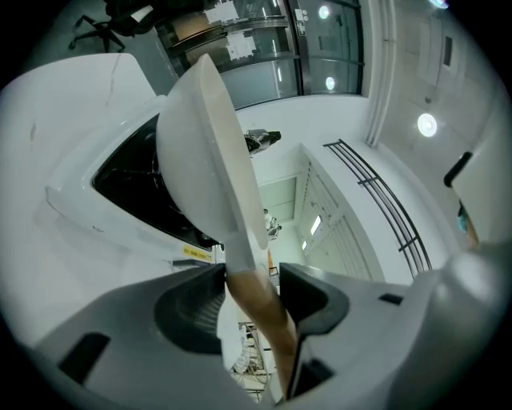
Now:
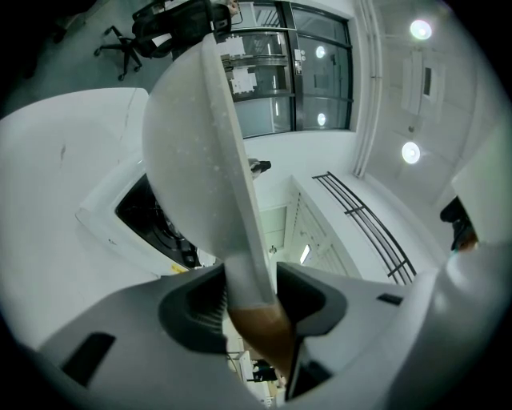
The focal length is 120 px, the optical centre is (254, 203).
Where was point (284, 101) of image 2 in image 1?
[287, 64]
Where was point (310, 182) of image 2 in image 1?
[321, 151]
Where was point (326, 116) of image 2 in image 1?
[335, 80]
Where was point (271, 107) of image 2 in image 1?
[274, 71]
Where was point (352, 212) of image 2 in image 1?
[365, 183]
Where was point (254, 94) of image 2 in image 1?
[254, 59]
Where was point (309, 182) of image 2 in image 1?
[320, 151]
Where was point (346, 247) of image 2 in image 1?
[358, 219]
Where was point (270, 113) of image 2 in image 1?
[273, 77]
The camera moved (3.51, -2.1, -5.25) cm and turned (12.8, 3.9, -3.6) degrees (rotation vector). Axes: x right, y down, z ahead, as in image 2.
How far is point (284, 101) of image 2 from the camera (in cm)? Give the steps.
Match in image 1: (287, 64)
Lens distortion: too large to triangulate
Depth ≈ 227.8 cm
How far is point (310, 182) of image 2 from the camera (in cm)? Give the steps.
Match in image 1: (321, 151)
Lens distortion: too large to triangulate
Depth ≈ 291.9 cm
